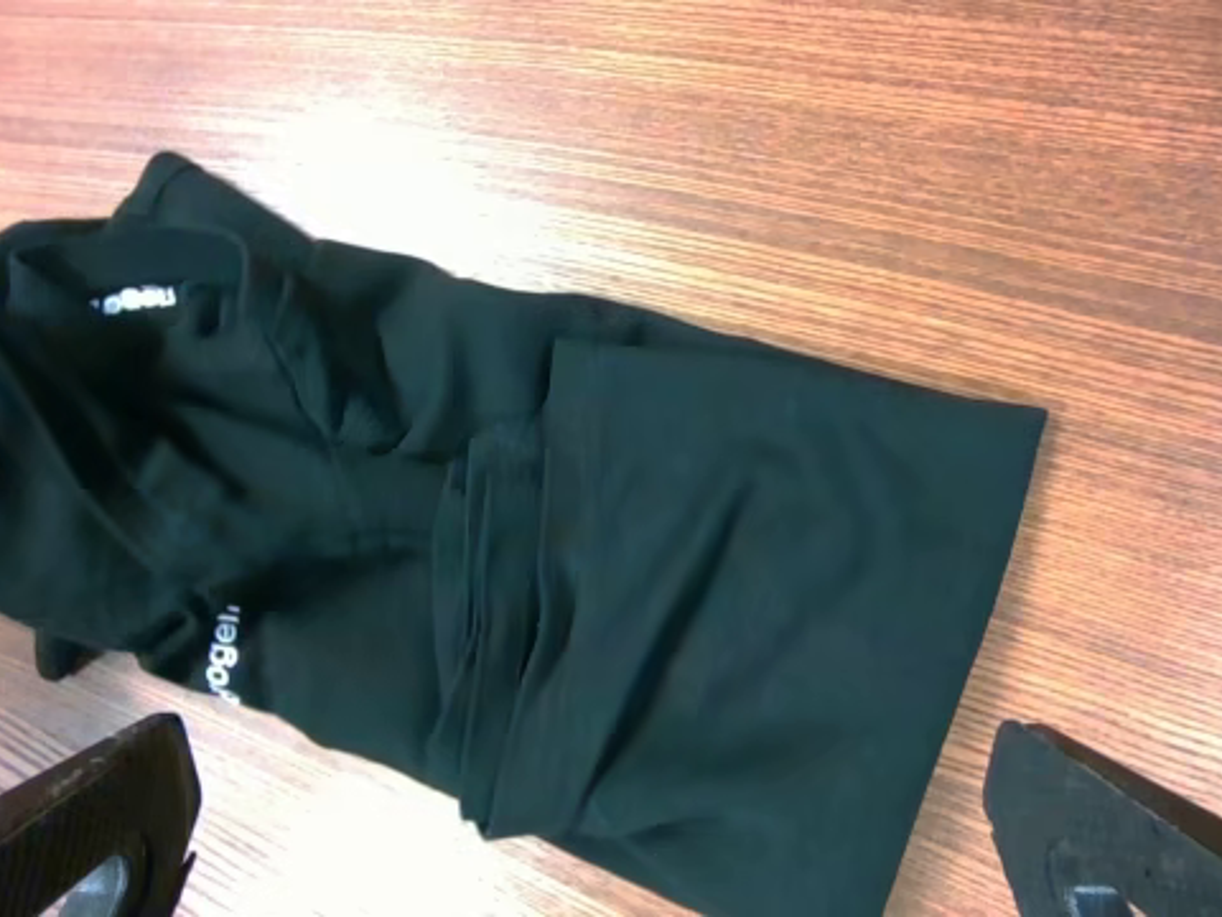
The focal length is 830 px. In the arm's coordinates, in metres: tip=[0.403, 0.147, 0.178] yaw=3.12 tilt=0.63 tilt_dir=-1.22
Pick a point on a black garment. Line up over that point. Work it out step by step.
Black garment: at (574, 546)
Going straight down, the gripper lands at: (754, 648)
Offset right in the image ≈ -0.064 m
Offset up in the image ≈ 0.034 m
Image right, in the arm's axes = (cos(yaw), sin(yaw)) = (cos(3.12), sin(3.12)) = (-1.000, 0.022)
Image up, in the arm's axes = (-sin(yaw), cos(yaw)) = (-0.022, -1.000)
Move = offset right · image right + offset up · image up = -0.064 · (-1.000, 0.022) + 0.034 · (-0.022, -1.000) = (0.063, -0.035) m
Target = tip + move = (0.403, 0.147) + (0.063, -0.035) = (0.466, 0.112) m
Length of the move = √(0.063² + (-0.035)²) = 0.072 m
Lined up before the move (within 0.02 m)? 0.072 ≥ 0.02, so no
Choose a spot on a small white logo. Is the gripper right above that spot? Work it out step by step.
Small white logo: at (222, 650)
Going straight down, the gripper lands at: (754, 648)
Offset right in the image ≈ -0.206 m
Offset up in the image ≈ -0.006 m
Image right, in the arm's axes = (cos(yaw), sin(yaw)) = (cos(3.12), sin(3.12)) = (-1.000, 0.022)
Image up, in the arm's axes = (-sin(yaw), cos(yaw)) = (-0.022, -1.000)
Move = offset right · image right + offset up · image up = -0.206 · (-1.000, 0.022) + (-0.006) · (-0.022, -1.000) = (0.206, 0.001) m
Target = tip + move = (0.403, 0.147) + (0.206, 0.001) = (0.609, 0.148) m
Length of the move = √(0.206² + 0.001²) = 0.206 m
Lined up (within 0.02 m)? 0.206 ≥ 0.02, so no
